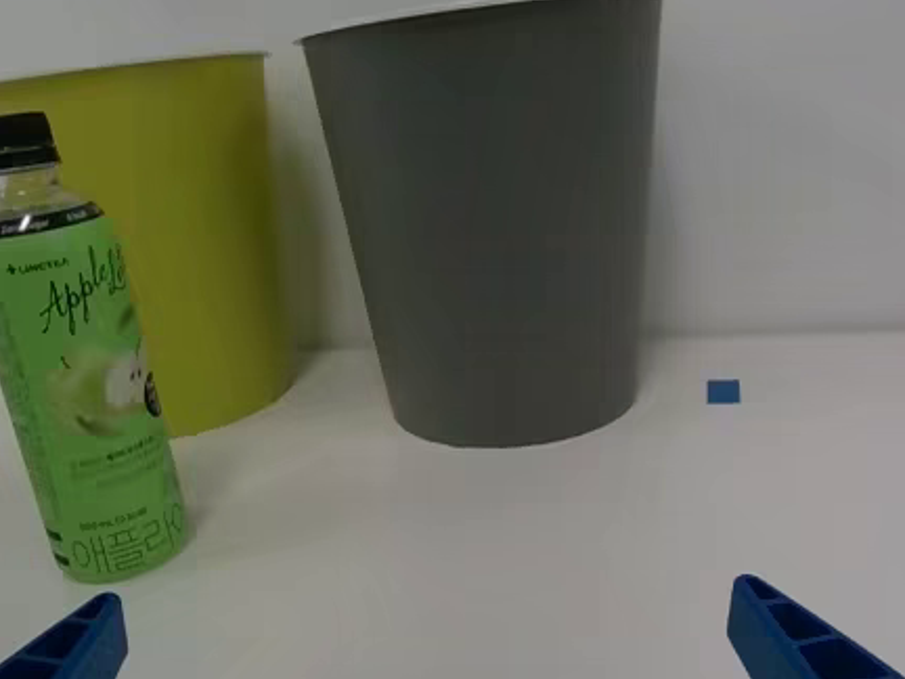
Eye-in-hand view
Edge to edge, the gray bin at (499, 223) spans 0.166 meters.
From the viewpoint of this photo, the gray bin at (499, 223) is 0.412 meters away.
Between the light green bin at (177, 235) and the bright green plastic bottle, the nearer to the camera turns out to be the bright green plastic bottle.
